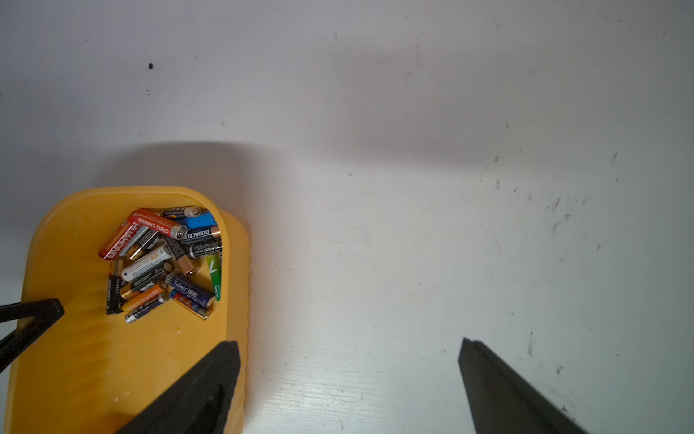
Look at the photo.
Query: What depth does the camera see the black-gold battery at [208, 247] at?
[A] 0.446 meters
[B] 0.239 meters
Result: B
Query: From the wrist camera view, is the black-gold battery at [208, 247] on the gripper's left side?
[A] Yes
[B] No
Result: A
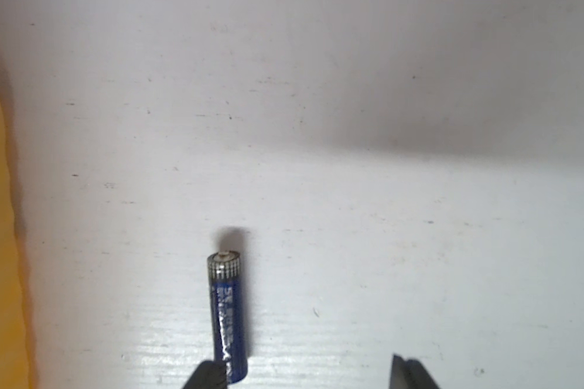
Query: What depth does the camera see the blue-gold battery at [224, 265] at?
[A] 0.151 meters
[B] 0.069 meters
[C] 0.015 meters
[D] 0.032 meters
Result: A
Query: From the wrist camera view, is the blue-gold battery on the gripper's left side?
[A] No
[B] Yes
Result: B
